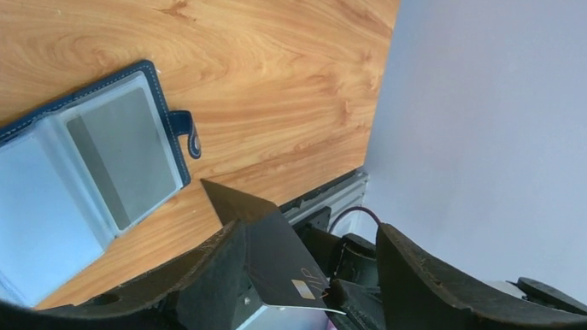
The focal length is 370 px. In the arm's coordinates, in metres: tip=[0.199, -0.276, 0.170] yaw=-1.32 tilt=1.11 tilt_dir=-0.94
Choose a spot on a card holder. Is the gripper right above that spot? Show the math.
Card holder: pixel (56, 181)
Spot straight below the gripper: (75, 147)
Error right in the image ≈ -0.016 m
Error up in the image ≈ -0.013 m
Image right, in the arm's axes = (cos(yaw), sin(yaw)) = (cos(-1.32), sin(-1.32)) = (0.248, -0.969)
Image up, in the arm's axes = (-sin(yaw), cos(yaw)) = (0.969, 0.248)
Move = error right · image right + error up · image up = -0.016 · (0.248, -0.969) + (-0.013) · (0.969, 0.248) = (-0.017, 0.012) m
Target = tip + move = (0.199, -0.276) + (-0.017, 0.012) = (0.182, -0.264) m
Distance to move = √((-0.017)² + 0.012²) = 0.021 m
Lined up (within 0.02 m)? 0.021 ≥ 0.02, so no
